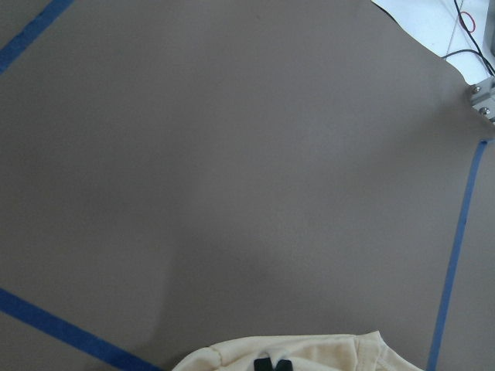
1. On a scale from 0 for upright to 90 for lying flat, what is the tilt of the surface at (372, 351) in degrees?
84
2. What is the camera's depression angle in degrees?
63
